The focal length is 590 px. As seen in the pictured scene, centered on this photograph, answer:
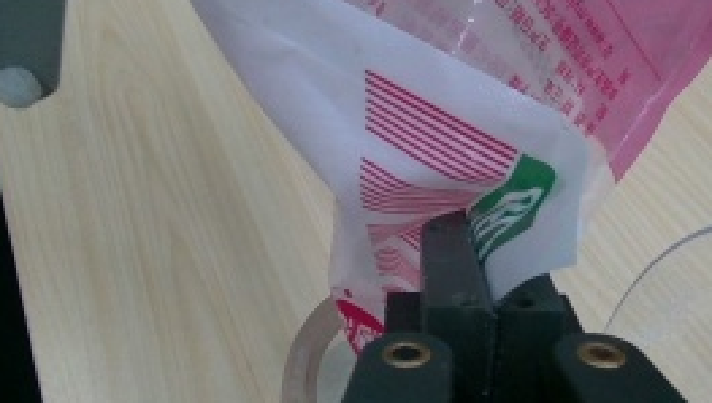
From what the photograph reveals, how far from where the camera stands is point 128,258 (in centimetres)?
29.0

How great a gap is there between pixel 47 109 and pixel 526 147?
1.024 feet

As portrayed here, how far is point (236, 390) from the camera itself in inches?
10.13

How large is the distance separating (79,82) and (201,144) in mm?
82

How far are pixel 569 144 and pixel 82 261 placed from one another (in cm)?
25.3

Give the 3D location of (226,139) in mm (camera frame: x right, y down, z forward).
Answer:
(-71, -34, 339)

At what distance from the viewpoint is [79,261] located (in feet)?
0.94

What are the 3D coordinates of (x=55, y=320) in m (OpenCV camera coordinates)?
(-0.130, 0.052, 0.269)

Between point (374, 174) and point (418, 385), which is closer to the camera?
point (418, 385)

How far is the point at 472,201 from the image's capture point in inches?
4.54

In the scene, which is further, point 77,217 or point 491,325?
point 77,217

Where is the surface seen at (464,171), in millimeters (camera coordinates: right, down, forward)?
(19, -5, 103)

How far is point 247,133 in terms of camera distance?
13.48 inches

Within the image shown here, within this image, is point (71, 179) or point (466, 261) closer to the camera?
point (466, 261)

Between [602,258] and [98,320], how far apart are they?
0.26 metres

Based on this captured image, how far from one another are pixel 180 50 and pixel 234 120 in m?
0.07

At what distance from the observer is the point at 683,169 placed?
1.198 ft

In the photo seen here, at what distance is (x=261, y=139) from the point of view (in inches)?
13.45

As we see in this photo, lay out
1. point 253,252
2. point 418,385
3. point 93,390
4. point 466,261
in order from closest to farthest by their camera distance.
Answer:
point 418,385
point 466,261
point 93,390
point 253,252

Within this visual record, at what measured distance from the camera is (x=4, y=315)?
1.115 ft

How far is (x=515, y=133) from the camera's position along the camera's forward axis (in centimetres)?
9.5

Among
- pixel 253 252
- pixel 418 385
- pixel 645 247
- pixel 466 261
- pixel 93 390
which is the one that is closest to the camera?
pixel 418 385

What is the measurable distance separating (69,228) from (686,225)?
1.115 feet
